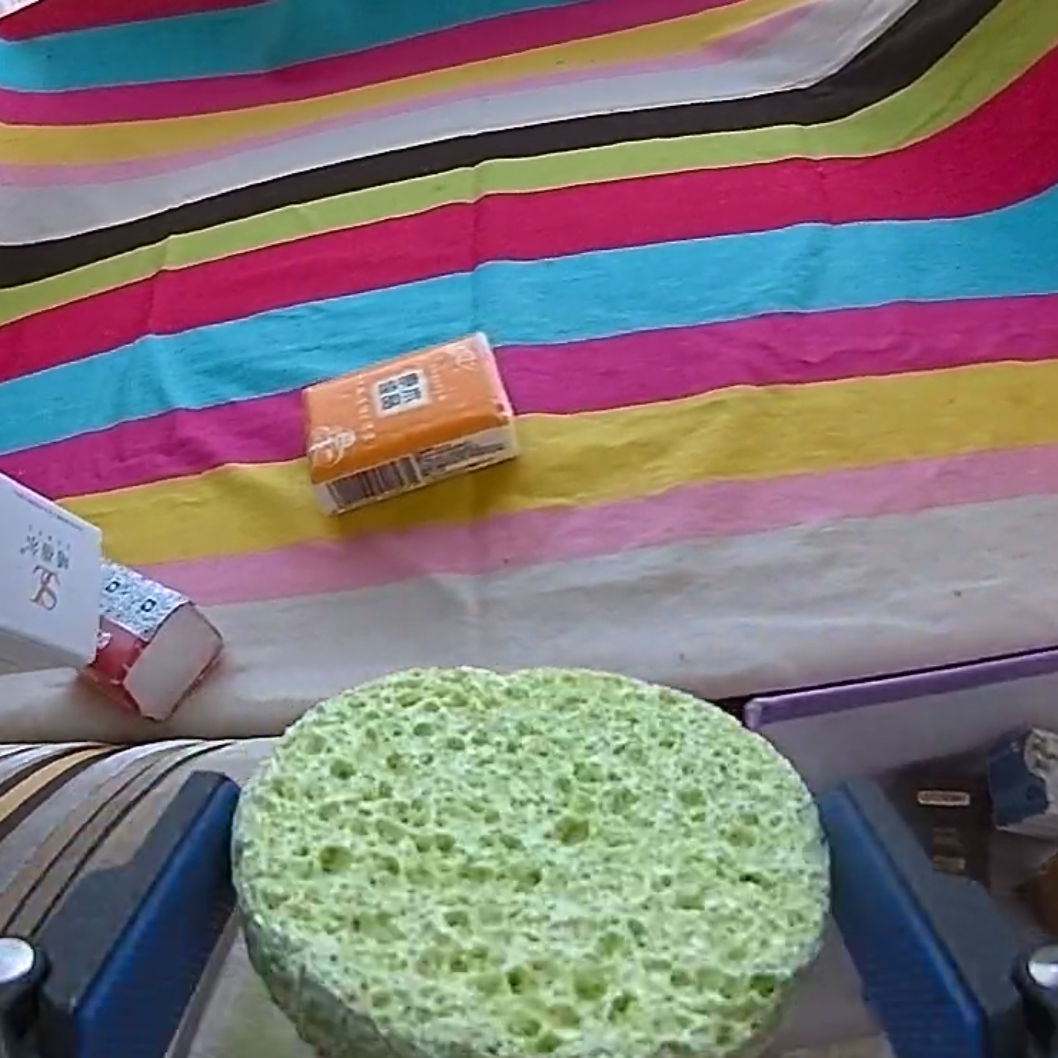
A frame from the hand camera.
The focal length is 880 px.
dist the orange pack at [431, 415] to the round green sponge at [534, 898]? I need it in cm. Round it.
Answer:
About 23 cm
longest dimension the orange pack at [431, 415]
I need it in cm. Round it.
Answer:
About 7 cm
